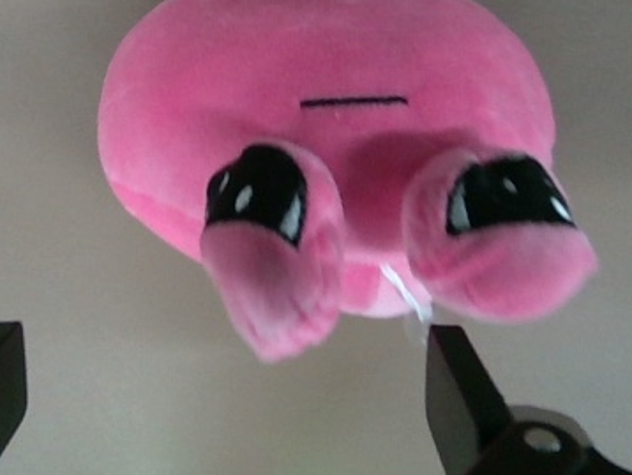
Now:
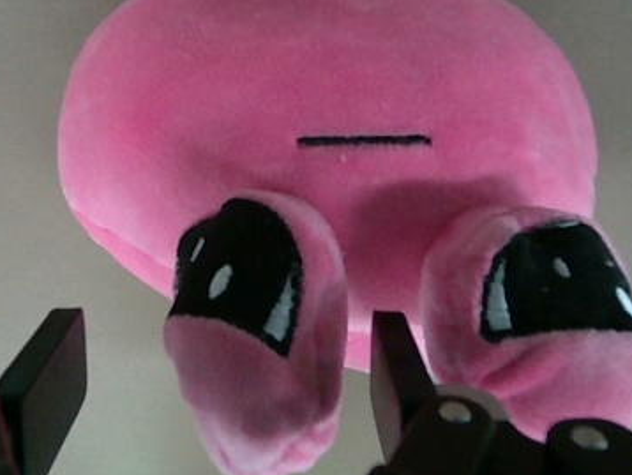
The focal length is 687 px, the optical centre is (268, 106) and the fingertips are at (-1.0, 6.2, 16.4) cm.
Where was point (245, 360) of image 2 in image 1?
[265, 247]
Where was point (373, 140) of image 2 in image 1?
[360, 101]
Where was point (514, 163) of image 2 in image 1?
[476, 119]
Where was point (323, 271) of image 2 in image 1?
[324, 191]
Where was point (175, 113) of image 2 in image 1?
[201, 89]
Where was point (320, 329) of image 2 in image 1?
[321, 234]
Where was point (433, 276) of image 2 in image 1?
[410, 198]
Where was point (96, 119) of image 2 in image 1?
[133, 100]
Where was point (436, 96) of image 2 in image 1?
[410, 66]
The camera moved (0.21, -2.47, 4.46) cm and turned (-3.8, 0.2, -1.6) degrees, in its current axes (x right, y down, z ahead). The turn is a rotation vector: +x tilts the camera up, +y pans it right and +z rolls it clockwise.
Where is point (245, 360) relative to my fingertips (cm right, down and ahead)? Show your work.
Same point in image 1: (265, 247)
Lens distortion: small
With the camera's turn undone = (265, 247) rotated by (3.8, -0.2, 1.6) degrees = (259, 200)
Parallax in y = 200 − 360 = -160 px
Pixels from centre = 200 − 106 = 94 px
Depth = (focal length × move down − pixels from centre × move ahead) / parallax = (687 × (-2.47) − 94 × 4.46) / (-160) = (-1696.89 − 419.24) / (-160) = -2116.13 / (-160) = 13.2 cm
Right of the camera = (x − centre x) × depth / focal length = (245 − 268) × 13.2 / 687 = -0.4 cm
Down from the camera = (y − centre y) × depth / focal length = (360 − 106) × 13.2 / 687 = 4.9 cm
Offset = (right, down, depth) − fingertips = (-0.4, 4.9, 13.2) − (-1.0, 6.2, 16.4) = (0.6, -1.3, -3.2) cm
If I closed now, would that point be between the fingertips? maybe
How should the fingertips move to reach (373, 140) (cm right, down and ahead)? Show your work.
Same point in image 1: (360, 101)
Lens distortion: small
With the camera's turn undone = (360, 101) rotated by (3.8, -0.2, 1.6) degrees = (359, 58)
Parallax in y = 58 − 140 = -82 px
Pixels from centre = 58 − 106 = -48 px
Depth = (focal length × move down − pixels from centre × move ahead) / parallax = (687 × (-2.47) − (-48) × 4.46) / (-82) = (-1696.89 − (-214.08)) / (-82) = -1482.81 / (-82) = 18.1 cm
Right of the camera = (x − centre x) × depth / focal length = (373 − 268) × 18.1 / 687 = 2.8 cm
Down from the camera = (y − centre y) × depth / focal length = (140 − 106) × 18.1 / 687 = 0.9 cm
Offset = (right, down, depth) − fingertips = (2.8, 0.9, 18.1) − (-1.0, 6.2, 16.4) = (3.8, -5.3, 1.7) cm
If I closed now, would that point be between the fingertips? no
